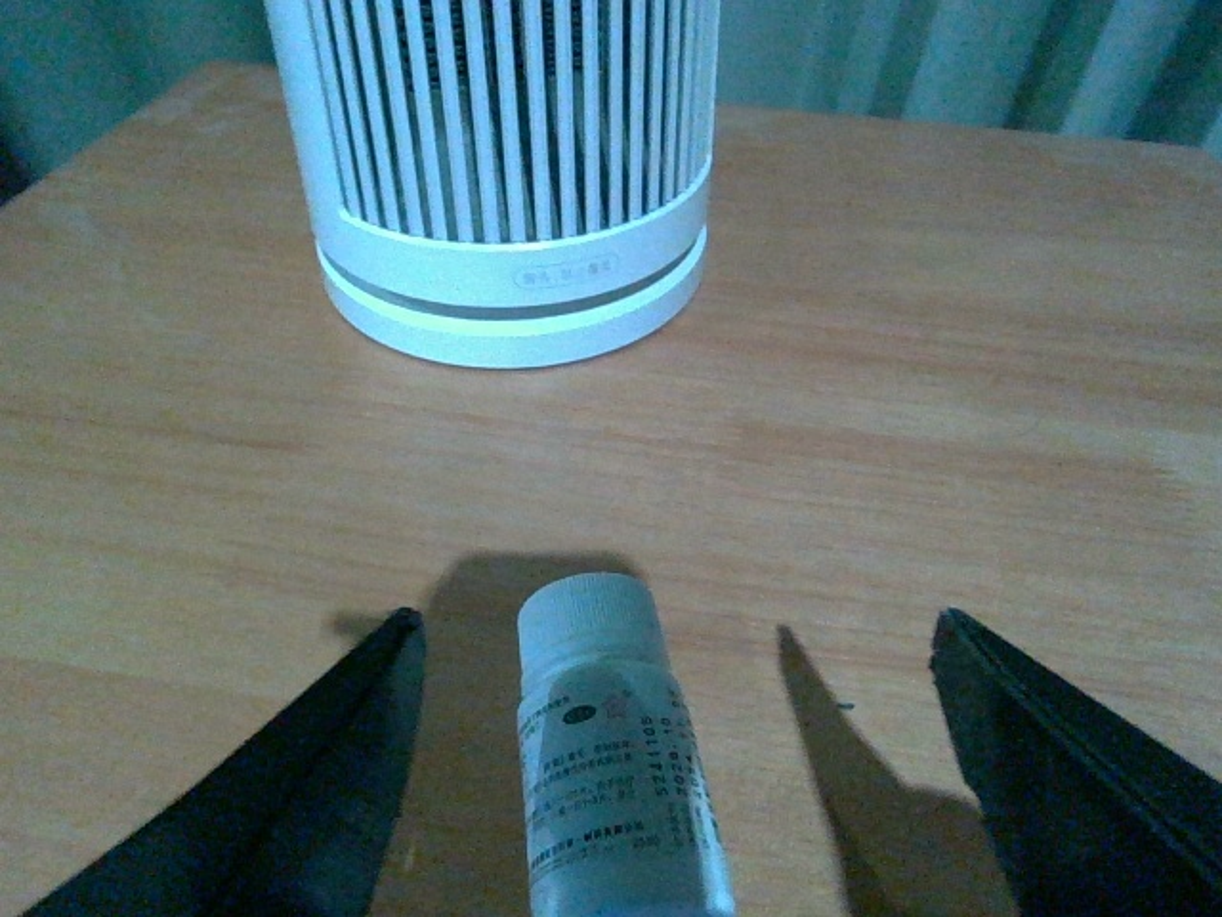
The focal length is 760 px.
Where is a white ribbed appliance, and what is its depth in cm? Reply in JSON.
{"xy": [505, 174], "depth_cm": 19.0}
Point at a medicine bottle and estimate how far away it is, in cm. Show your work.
Position in the image: (611, 767)
Edge pixels: (519, 753), (696, 742)
Size in pixels = √((696 − 519)² + (753 − 742)²) = 177 px
Actual size ≈ 2.9 cm
Distance from the camera = focal length × actual size ÷ size in pixels = 760 × 2.9 ÷ 177 = 12.5 cm
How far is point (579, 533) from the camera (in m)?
0.179
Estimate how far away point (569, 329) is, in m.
0.219
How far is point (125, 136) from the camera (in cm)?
32.9
